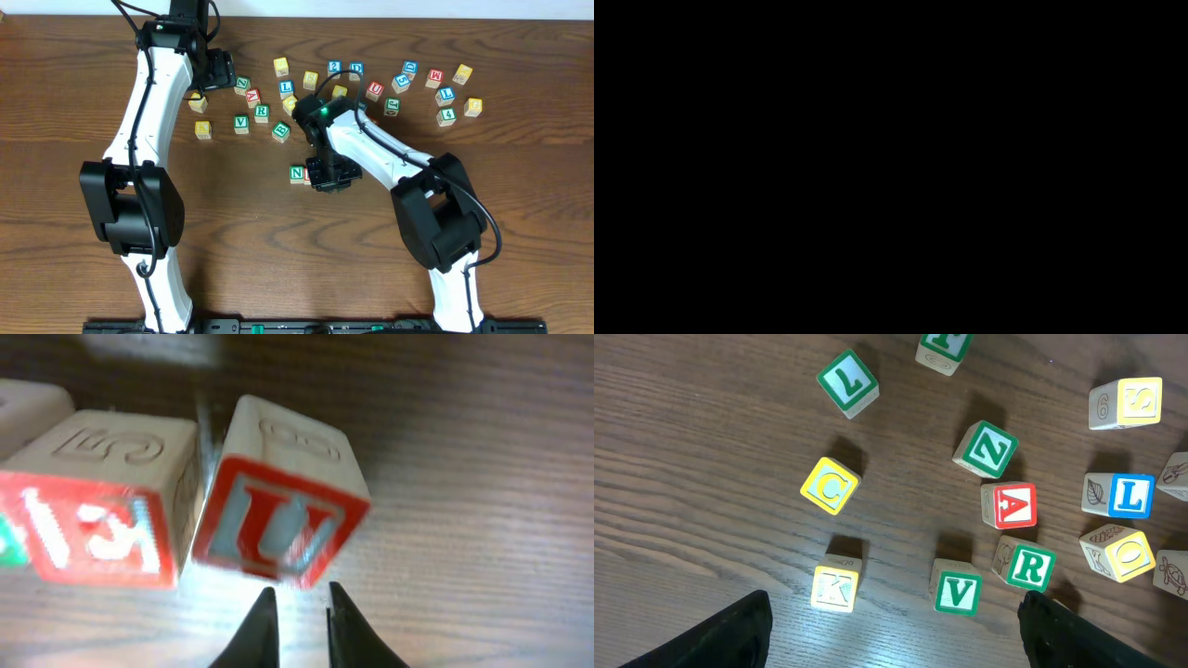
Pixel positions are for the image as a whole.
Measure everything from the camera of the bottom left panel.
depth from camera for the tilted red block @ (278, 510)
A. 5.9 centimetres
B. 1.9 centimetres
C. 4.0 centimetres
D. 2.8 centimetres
A
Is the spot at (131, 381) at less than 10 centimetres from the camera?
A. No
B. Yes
B
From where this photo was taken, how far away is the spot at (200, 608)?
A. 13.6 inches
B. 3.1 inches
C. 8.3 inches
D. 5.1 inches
D
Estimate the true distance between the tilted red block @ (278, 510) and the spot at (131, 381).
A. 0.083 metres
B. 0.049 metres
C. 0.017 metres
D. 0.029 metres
B
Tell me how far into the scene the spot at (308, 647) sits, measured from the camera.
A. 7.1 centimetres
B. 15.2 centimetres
B
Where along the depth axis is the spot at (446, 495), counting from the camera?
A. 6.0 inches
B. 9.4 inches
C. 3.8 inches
C
